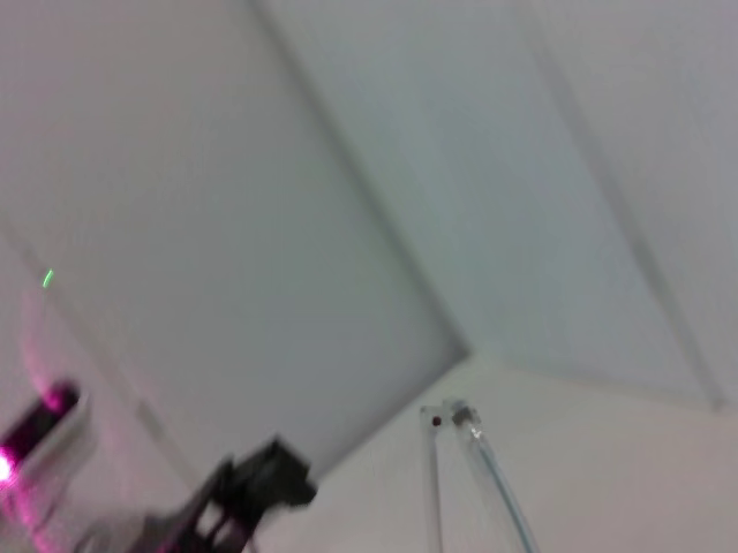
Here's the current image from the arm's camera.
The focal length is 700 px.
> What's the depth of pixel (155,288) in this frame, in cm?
around 85.5 centimeters
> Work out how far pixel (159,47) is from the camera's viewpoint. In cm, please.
around 84.4 centimeters
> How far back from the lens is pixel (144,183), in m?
around 0.848 meters
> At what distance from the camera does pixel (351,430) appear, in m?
around 0.956 meters
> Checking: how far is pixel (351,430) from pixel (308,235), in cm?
around 27.4 centimeters
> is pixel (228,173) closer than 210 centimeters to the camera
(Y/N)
Y
